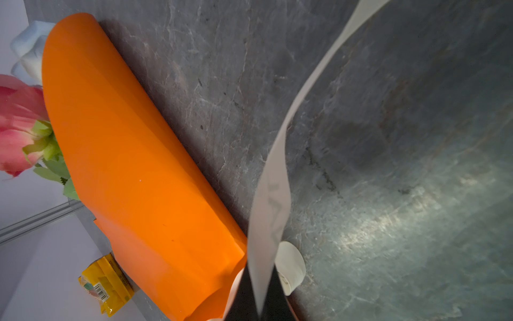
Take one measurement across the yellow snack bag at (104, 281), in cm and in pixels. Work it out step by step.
Physical span ≈ 13.2 cm
Edges: (91, 263), (122, 306)
Span in the image = √((122 - 91)² + (306 - 263)²) = 53 px
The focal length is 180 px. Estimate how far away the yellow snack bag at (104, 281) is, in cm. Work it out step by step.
Distance from the camera = focal length · physical span / span in the image = 180 · 13.2 / 53 = 44.8 cm
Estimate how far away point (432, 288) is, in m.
0.10
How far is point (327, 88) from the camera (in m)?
0.09
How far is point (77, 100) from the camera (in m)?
0.15
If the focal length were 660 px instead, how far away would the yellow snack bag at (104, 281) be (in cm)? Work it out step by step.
Distance from the camera = focal length · physical span / span in the image = 660 · 13.2 / 53 = 164.4 cm
